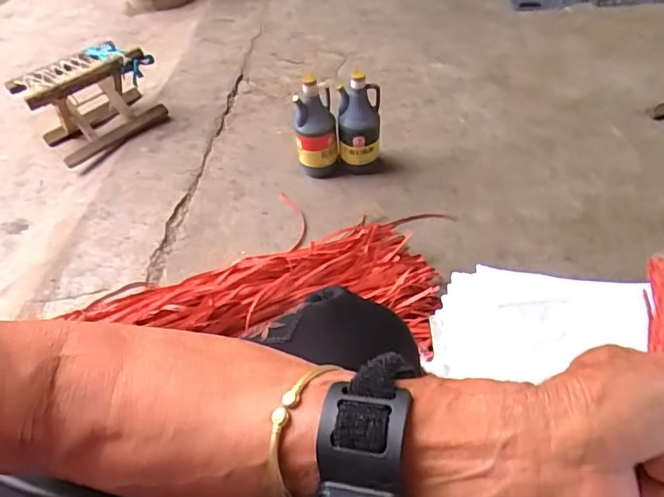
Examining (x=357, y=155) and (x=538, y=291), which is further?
(x=357, y=155)

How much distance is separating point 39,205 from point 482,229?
97.5 centimetres

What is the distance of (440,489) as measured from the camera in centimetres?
19.7

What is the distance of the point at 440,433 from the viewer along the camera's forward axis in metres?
0.20

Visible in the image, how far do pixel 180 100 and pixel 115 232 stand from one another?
1.630 ft

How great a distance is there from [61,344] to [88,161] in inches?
45.34

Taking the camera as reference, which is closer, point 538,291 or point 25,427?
point 25,427

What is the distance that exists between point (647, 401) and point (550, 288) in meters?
0.28

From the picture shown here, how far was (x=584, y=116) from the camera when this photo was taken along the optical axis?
1.22 metres

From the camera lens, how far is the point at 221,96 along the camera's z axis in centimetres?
138.1

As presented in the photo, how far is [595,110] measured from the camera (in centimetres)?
125.2

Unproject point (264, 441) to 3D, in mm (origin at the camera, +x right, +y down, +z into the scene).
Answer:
(-27, 78, 210)

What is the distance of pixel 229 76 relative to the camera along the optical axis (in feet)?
4.79

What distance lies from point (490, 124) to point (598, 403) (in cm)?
110.7

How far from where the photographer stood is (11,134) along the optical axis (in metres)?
1.49

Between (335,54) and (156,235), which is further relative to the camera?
(335,54)

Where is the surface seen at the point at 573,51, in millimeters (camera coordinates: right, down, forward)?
(721, -590, 1552)

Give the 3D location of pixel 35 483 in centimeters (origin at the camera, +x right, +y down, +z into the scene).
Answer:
(-15.2, 12.0, 26.6)

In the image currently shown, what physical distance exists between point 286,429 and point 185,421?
0.142ft

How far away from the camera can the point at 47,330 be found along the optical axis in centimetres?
24.3

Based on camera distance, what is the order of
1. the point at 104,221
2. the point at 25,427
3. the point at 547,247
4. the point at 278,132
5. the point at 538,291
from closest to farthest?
the point at 25,427
the point at 538,291
the point at 547,247
the point at 104,221
the point at 278,132

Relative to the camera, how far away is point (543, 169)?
1083 mm

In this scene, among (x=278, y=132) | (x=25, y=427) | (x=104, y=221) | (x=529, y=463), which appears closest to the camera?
(x=529, y=463)
